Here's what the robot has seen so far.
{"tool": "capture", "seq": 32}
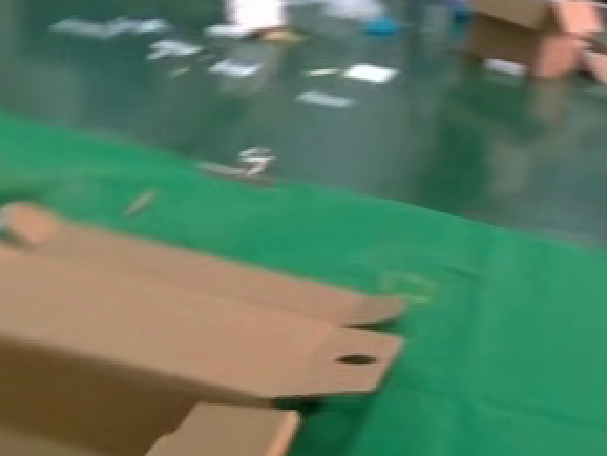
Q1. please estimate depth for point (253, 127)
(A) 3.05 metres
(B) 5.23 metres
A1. A

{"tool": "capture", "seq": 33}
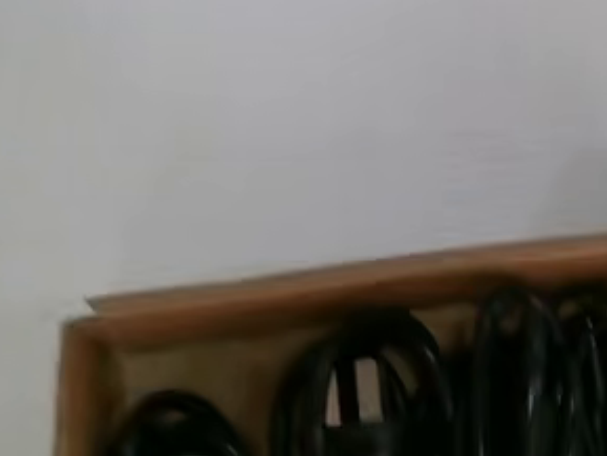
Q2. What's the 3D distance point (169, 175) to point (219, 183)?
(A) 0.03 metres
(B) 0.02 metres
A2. B

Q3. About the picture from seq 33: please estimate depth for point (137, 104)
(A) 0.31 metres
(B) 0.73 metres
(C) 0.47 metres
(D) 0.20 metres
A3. A

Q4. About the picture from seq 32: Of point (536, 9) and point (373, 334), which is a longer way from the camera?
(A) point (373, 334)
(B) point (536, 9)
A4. B

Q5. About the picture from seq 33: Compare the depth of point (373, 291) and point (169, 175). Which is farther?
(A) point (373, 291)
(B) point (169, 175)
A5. B

